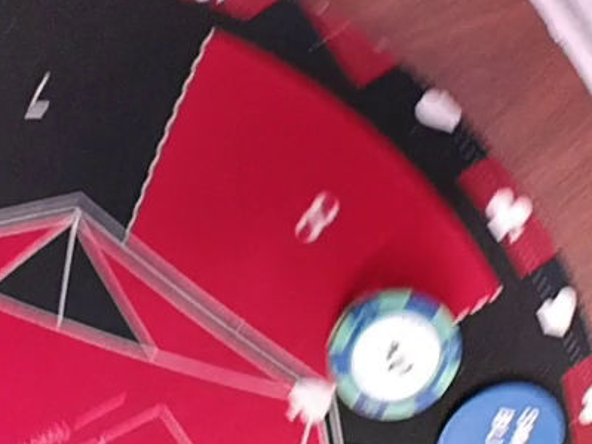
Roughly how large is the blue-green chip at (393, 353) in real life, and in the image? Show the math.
Real span ≈ 4.3 cm
Edge pixels: (362, 416), (423, 295)
Apparent span = √((423 - 362)² + (416 - 295)²) = 136 px
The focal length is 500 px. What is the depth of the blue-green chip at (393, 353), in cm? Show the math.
Depth = focal length × real span / apparent span = 500 × 4.3 / 136 = 15.8 cm
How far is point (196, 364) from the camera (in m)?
0.17
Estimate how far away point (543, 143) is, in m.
0.17
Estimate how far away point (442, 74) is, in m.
0.16
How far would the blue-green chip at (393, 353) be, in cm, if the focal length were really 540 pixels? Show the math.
Depth = focal length × real span / apparent span = 540 × 4.3 / 136 = 17.1 cm
